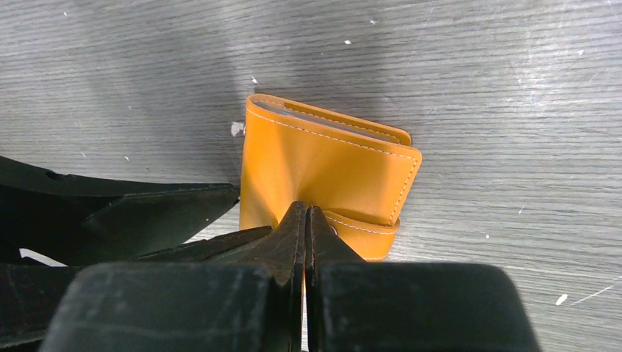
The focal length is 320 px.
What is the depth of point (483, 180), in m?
0.139
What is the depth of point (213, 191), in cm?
16.4
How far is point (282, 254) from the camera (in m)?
0.087
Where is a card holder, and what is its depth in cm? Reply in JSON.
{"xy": [333, 160], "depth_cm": 13.2}
